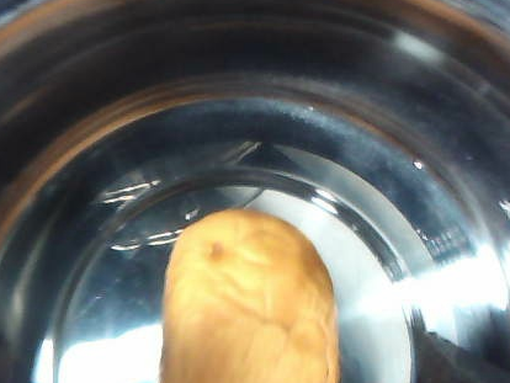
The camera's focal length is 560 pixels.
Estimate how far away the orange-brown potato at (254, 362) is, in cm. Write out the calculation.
True size ~ 4.7 cm
Endpoints: (159, 362), (339, 362)
Apparent size = 339 - 159 = 180 px
Depth = focal length * true size / apparent size = 560 * 4.7 / 180 = 14.6 cm
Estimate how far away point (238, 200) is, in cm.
21.5
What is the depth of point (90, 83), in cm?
16.2
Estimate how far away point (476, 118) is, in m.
0.151
